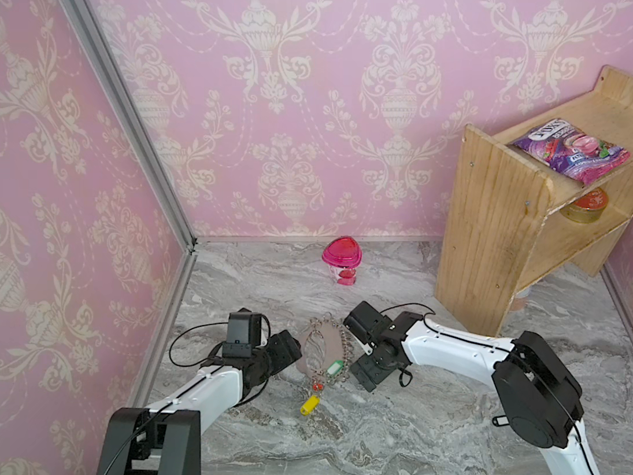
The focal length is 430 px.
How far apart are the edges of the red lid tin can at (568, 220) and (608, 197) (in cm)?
10.1
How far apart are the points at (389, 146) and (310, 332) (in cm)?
48.9
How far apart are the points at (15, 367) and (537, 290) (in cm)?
109.4
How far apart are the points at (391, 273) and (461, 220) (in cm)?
34.1
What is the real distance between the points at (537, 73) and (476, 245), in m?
0.40
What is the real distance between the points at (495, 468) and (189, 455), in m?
0.60
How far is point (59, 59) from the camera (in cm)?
76.9
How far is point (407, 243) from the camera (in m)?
1.23
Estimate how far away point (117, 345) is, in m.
0.94
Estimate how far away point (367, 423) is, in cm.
89.0
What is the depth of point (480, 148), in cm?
73.1
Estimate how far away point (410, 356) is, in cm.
69.1
